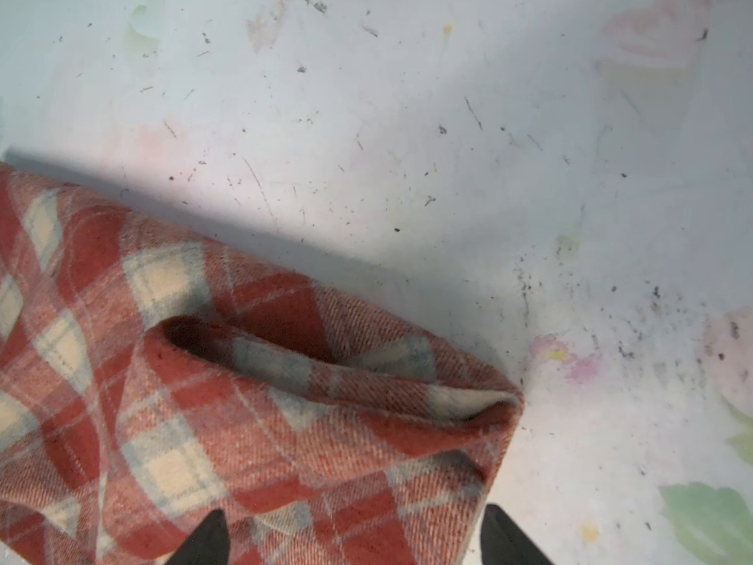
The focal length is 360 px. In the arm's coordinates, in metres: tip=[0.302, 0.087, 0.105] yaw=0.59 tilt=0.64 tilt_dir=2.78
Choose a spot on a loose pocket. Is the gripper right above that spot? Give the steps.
Loose pocket: at (300, 367)
Where the gripper would land: (392, 467)
Offset right in the image ≈ -0.036 m
Offset up in the image ≈ 0.034 m
Image right, in the arm's axes = (cos(yaw), sin(yaw)) = (cos(0.59), sin(0.59)) = (0.831, 0.556)
Image up, in the arm's axes = (-sin(yaw), cos(yaw)) = (-0.556, 0.831)
Move = offset right × image right + offset up × image up = -0.036 × (0.831, 0.556) + 0.034 × (-0.556, 0.831) = (-0.049, 0.008) m
New position = tip + move = (0.302, 0.087) + (-0.049, 0.008) = (0.253, 0.095) m
Distance to move = √((-0.049)² + 0.008²) = 0.050 m
Lined up (within 0.02 m)? 0.050 ≥ 0.02, so no
